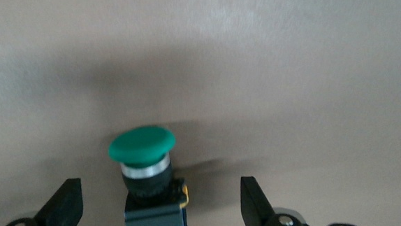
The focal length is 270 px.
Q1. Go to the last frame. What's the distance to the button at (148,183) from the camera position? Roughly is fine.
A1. 0.16 m

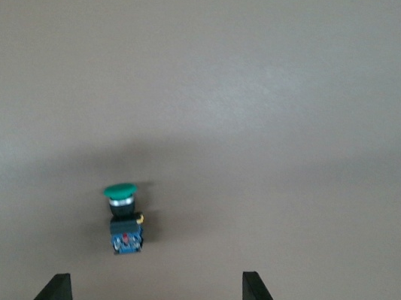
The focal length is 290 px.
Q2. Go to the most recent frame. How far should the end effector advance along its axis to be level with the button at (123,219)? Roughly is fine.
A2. 0.18 m

